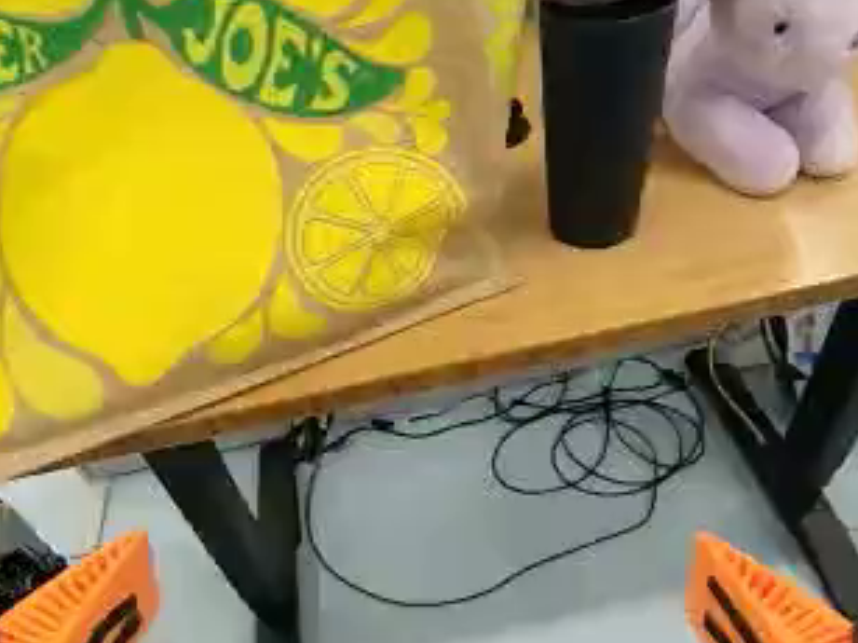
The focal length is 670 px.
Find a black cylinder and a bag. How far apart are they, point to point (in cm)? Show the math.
Black cylinder: at (602, 48), depth ≈ 41.2 cm
Bag: at (104, 121), depth ≈ 40.0 cm
Offset in the image plane ≈ 30.5 cm
Depth offset = 41.2 - 40.0 = 1.2 cm
Straight-line distance = √(offset in the image plane² + depth offset²) = √(30.5² + 1.2²) = 30.5 cm
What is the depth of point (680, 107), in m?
0.562
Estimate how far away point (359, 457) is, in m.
1.322
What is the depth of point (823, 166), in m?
0.540
